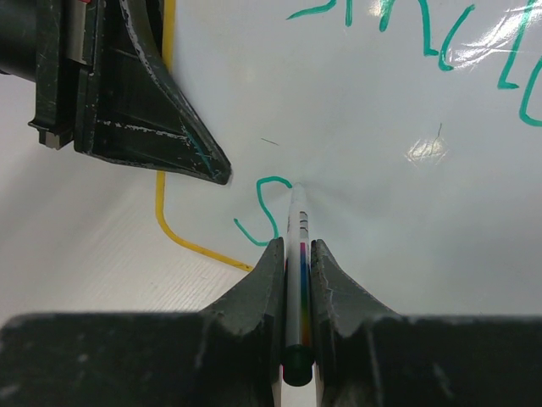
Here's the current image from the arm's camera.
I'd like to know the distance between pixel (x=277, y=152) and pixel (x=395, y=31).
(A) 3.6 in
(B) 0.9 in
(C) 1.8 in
(A) 3.6 in
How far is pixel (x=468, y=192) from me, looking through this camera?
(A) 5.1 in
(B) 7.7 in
(B) 7.7 in
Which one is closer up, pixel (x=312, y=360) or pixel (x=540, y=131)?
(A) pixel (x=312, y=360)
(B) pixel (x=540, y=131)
(A) pixel (x=312, y=360)
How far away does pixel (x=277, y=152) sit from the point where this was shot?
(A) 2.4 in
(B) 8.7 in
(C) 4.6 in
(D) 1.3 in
(B) 8.7 in
